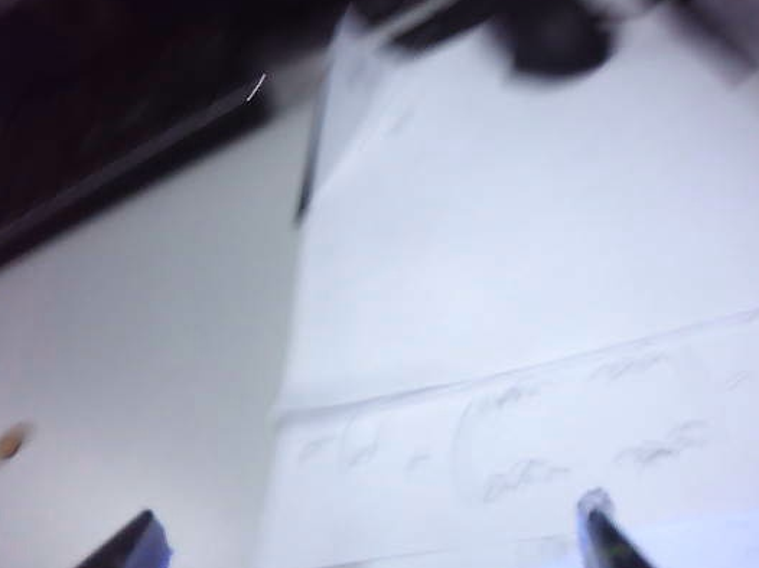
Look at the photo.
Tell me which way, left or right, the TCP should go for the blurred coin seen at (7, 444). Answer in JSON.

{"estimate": "left"}

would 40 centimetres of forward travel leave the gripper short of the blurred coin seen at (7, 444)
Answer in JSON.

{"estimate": false}

